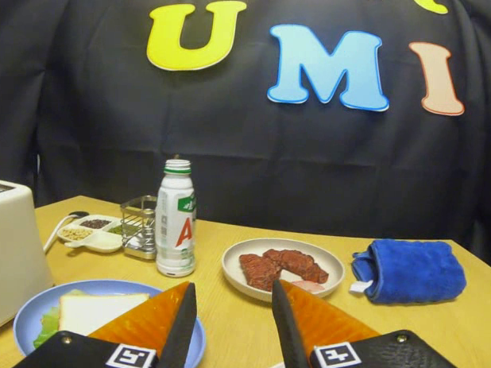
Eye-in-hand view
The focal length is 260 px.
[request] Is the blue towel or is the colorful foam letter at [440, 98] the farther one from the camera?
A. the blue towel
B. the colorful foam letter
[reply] B. the colorful foam letter
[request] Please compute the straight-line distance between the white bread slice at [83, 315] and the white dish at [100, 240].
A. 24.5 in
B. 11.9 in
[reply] B. 11.9 in
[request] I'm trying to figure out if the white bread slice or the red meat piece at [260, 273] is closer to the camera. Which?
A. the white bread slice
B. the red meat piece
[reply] A. the white bread slice
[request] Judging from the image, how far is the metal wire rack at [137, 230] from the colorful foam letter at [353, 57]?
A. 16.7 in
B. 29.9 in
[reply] B. 29.9 in
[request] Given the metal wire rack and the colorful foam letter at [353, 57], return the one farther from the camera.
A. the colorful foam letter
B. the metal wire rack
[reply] A. the colorful foam letter
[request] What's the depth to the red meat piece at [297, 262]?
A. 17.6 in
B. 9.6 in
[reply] A. 17.6 in
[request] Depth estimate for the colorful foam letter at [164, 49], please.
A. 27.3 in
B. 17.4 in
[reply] A. 27.3 in
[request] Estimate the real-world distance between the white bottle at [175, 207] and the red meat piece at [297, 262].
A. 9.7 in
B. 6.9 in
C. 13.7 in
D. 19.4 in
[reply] A. 9.7 in
